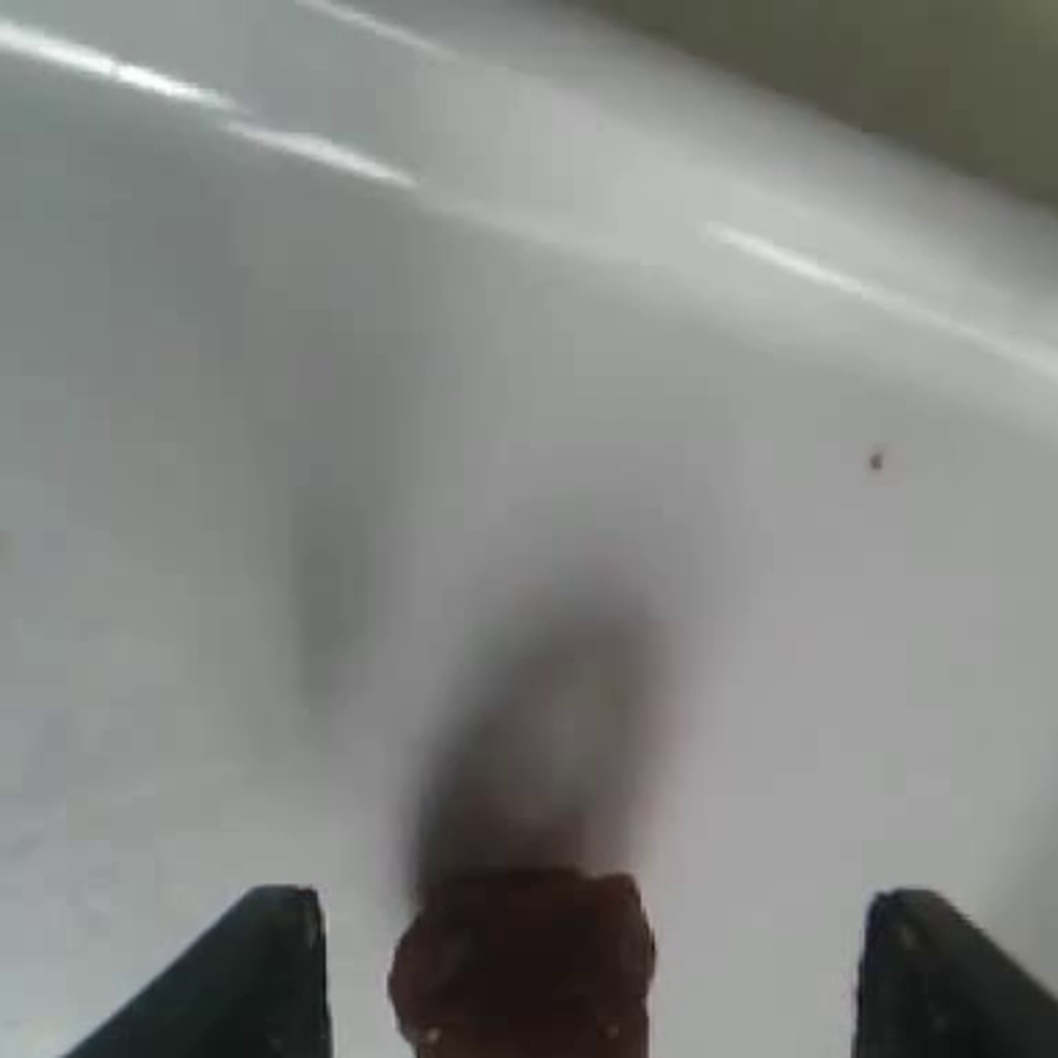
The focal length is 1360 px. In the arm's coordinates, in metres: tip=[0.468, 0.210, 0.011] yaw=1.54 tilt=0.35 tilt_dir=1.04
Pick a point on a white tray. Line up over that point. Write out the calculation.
White tray: at (214, 374)
Spot straight below the gripper: (550, 888)
Gap right in the picture ≈ -0.024 m
Gap up in the picture ≈ 0.047 m
Picture right, in the arm's axes = (cos(yaw), sin(yaw)) = (cos(1.54), sin(1.54)) = (0.031, 1.000)
Picture up, in the arm's axes = (-sin(yaw), cos(yaw)) = (-1.000, 0.031)
Move = gap right * picture right + gap up * picture up = -0.024 * (0.031, 1.000) + 0.047 * (-1.000, 0.031) = (-0.048, -0.023) m
New position = tip + move = (0.468, 0.210) + (-0.048, -0.023) = (0.420, 0.187) m
Length of the move = sqrt((-0.048)^2 + (-0.023)^2) = 0.053 m
Lined up before the move (within 0.02 m)? 0.053 >= 0.02, so no
